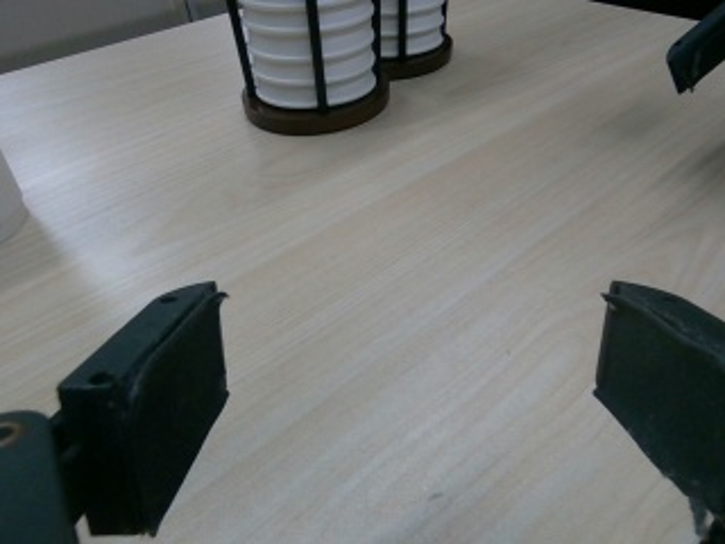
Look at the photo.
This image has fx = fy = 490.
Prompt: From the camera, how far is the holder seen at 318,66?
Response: About 11.8 inches.

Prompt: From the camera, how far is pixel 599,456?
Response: About 6.1 inches.

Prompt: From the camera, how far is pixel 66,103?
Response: About 15.8 inches.

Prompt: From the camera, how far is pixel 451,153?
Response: About 11.8 inches.

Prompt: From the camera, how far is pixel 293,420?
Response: About 6.9 inches.

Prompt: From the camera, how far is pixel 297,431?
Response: About 6.7 inches.

